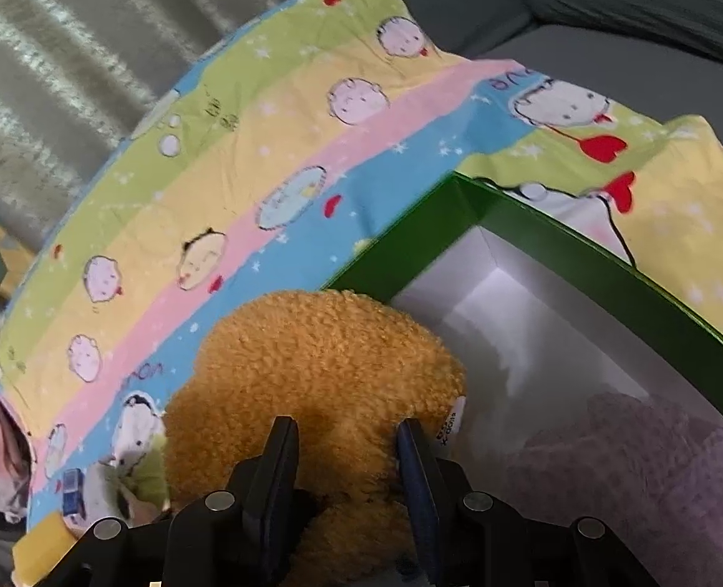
I want to know how far the spot at (139,305) is from the camera. (Unit: centimetres) No need to be exact.

51 centimeters

Which lies at the greater depth: the spot at (57,289) or the spot at (495,308)?

The spot at (57,289)

Tell me: the spot at (635,247) or the spot at (294,47), which is nearer the camera?

The spot at (635,247)

Tell which is farther away: the spot at (388,324) or the spot at (23,307).

The spot at (23,307)

What's the length of the vector from the spot at (23,307) to the spot at (635,247)? (Unit: centimetres) No need to be exact.

82 centimeters

The spot at (57,289) to the spot at (139,305), how far? (Unit: centimetres) No need to be exact.

17 centimeters

